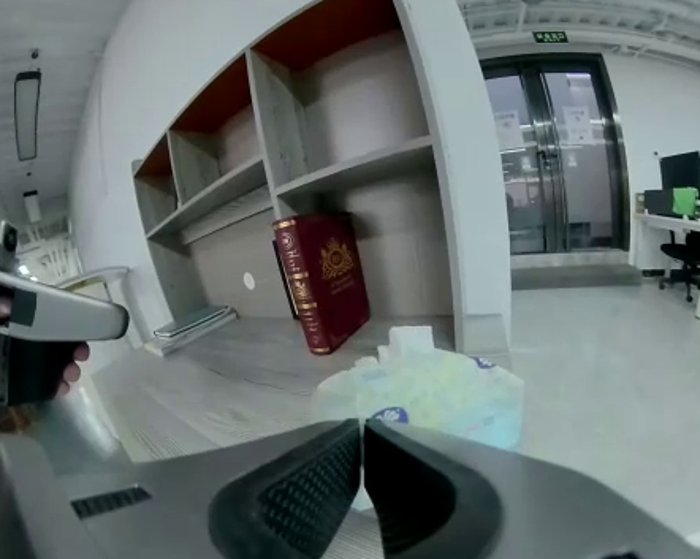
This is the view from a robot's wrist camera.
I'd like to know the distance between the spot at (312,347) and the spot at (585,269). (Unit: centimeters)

318.1 cm.

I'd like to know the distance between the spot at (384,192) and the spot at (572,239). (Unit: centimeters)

313.8 cm.

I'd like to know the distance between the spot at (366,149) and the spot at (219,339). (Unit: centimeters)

55.1 cm.

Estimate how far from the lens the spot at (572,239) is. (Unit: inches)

86.2 in.

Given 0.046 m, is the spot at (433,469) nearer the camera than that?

Nope.

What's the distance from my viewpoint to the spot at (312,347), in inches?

15.1 in.

